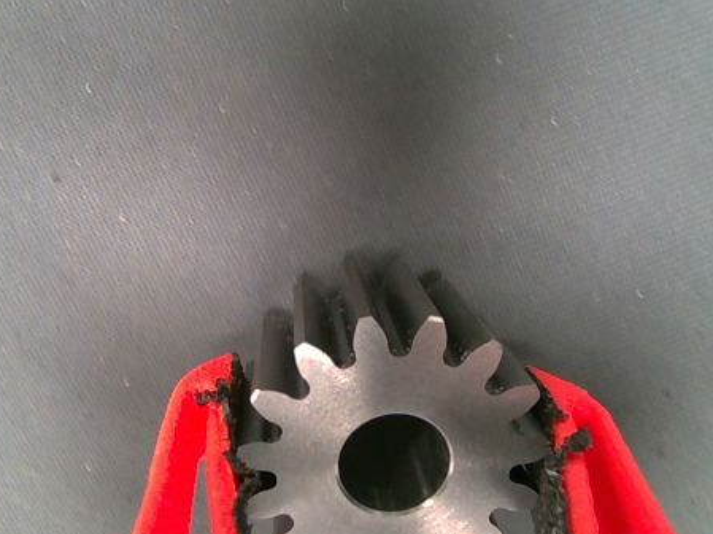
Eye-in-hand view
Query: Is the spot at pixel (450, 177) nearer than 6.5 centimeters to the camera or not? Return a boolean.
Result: False
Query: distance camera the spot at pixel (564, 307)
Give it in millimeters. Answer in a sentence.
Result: Measured from the camera, the spot at pixel (564, 307) is 113 millimeters away.
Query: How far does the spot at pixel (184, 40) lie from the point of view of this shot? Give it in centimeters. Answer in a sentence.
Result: From where the picture was taken, the spot at pixel (184, 40) is about 9.1 centimeters away.
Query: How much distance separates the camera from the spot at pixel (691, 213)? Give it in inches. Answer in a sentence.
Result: The spot at pixel (691, 213) is at a depth of 4.4 inches.
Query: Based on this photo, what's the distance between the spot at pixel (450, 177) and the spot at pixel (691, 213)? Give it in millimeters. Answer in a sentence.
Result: In the real scene, the spot at pixel (450, 177) and the spot at pixel (691, 213) are separated by 45 millimeters, point to point.
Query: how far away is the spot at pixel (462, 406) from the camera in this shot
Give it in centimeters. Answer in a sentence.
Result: The z-distance from the camera to the spot at pixel (462, 406) is 8.1 centimeters.
